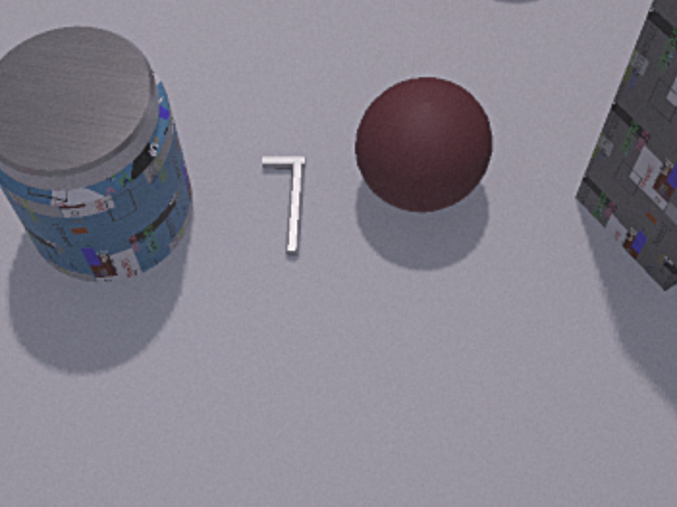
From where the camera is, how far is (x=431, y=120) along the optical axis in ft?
1.508

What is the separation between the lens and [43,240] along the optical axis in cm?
45.9

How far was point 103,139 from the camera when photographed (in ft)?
1.352

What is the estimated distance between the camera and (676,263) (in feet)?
1.536

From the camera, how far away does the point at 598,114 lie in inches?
21.14

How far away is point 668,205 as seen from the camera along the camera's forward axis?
0.450 m

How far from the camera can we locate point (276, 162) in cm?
51.9

